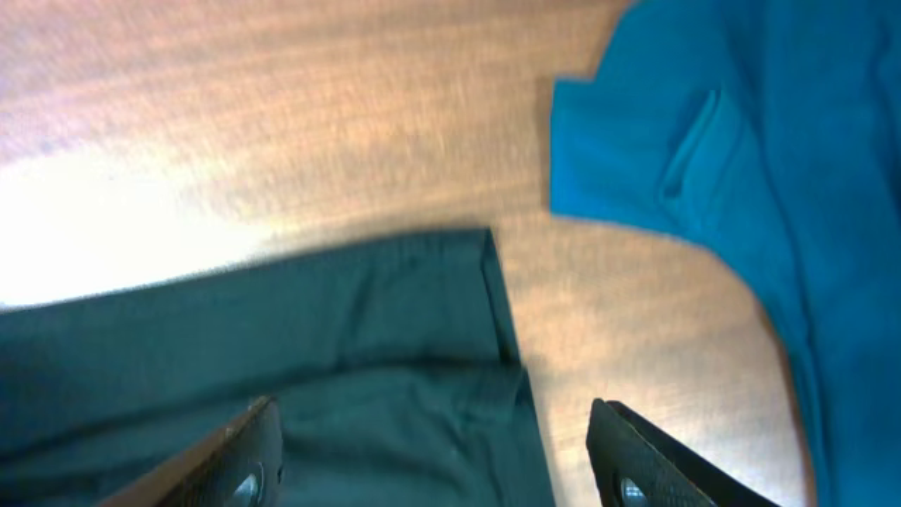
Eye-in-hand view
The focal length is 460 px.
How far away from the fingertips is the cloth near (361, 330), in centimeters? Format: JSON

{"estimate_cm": 16.9}

